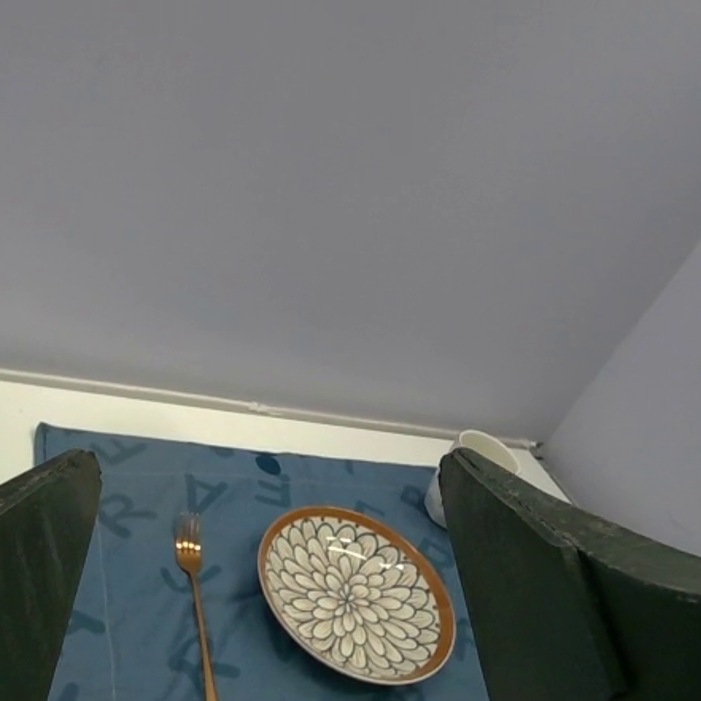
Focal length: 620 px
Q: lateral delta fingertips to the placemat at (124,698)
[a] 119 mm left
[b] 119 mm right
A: a
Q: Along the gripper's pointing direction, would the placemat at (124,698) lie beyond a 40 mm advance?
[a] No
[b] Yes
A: a
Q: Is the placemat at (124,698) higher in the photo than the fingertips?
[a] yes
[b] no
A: b
